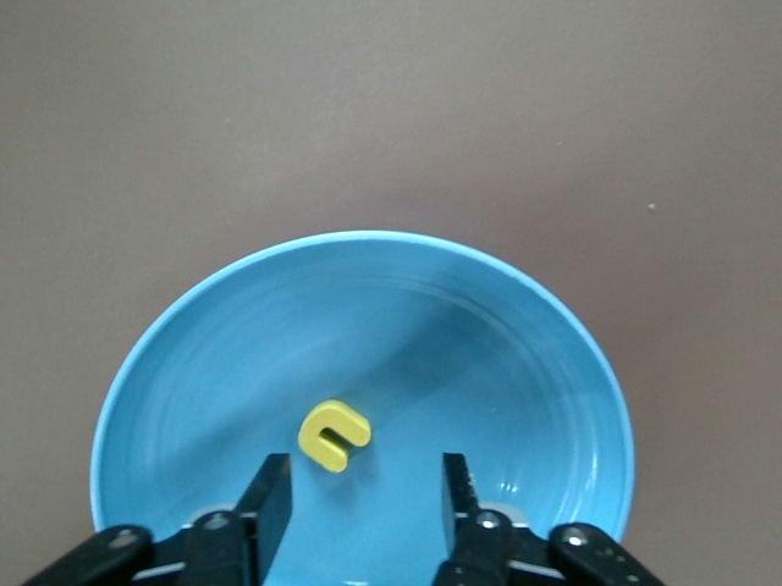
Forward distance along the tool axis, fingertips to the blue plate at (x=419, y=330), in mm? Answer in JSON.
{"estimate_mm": 20}
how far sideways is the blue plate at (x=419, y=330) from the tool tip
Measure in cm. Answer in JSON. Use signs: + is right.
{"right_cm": 2}
